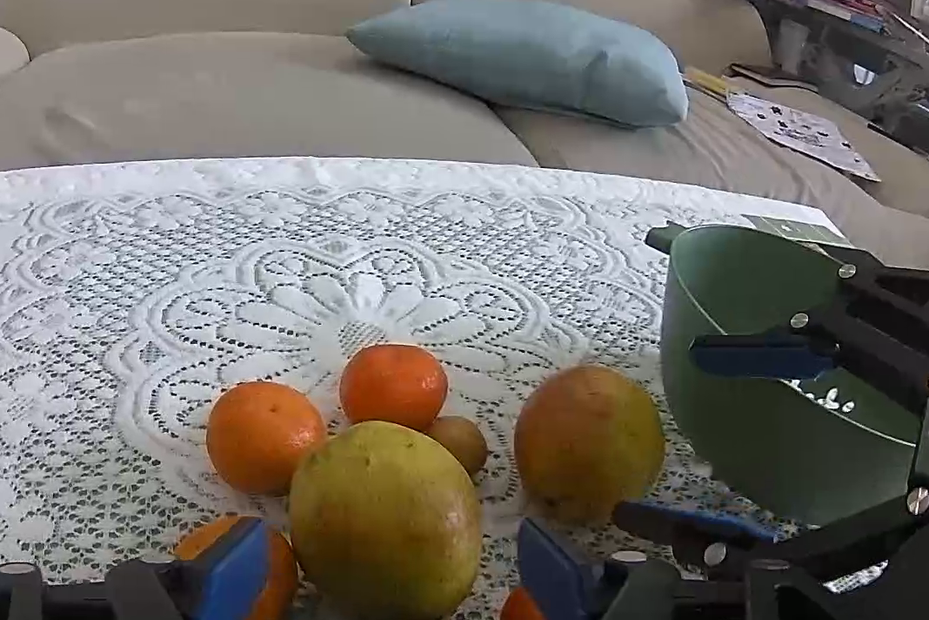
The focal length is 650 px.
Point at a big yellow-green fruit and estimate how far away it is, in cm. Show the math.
Position in the image: (381, 506)
Edges: (290, 523), (480, 523)
Size in pixels = 480 - 290 = 190 px
True size ≈ 6.0 cm
Distance from the camera = focal length * true size / size in pixels = 650 * 6.0 / 190 = 20.5 cm
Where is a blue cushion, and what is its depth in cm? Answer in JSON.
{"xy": [507, 50], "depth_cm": 74.1}
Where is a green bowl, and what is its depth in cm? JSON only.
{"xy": [825, 447], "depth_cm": 21.9}
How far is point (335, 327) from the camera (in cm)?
35.2
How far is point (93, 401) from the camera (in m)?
0.287
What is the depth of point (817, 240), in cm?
61.6
